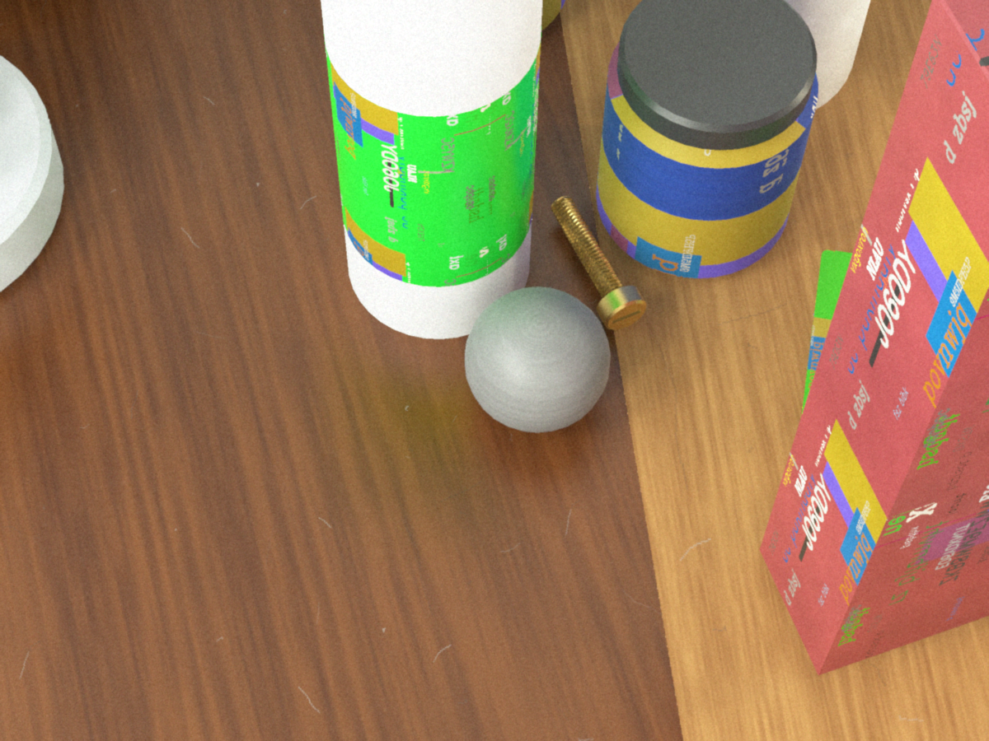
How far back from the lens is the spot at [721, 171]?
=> 0.735 m
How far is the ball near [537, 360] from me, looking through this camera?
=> 0.727 m
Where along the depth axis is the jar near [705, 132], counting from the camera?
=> 0.719 m
